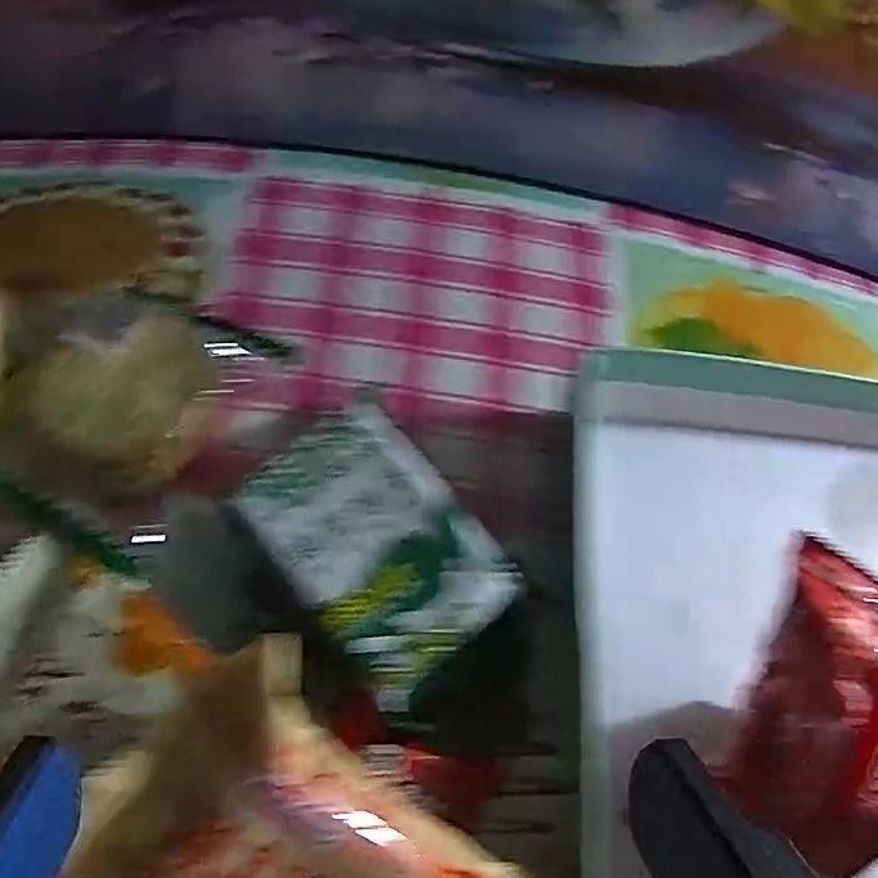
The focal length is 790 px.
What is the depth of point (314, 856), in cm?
13.2
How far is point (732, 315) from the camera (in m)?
0.239
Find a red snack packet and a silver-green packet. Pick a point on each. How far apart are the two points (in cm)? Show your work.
Red snack packet: pixel (869, 698), depth ≈ 13.8 cm
Silver-green packet: pixel (369, 536), depth ≈ 17.9 cm
Offset across the image ≈ 11.1 cm
Depth offset = 17.9 - 13.8 = 4.1 cm
Distance = √(offset across the image² + depth offset²) = √(11.1² + 4.1²) = 11.8 cm
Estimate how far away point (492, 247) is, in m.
0.243
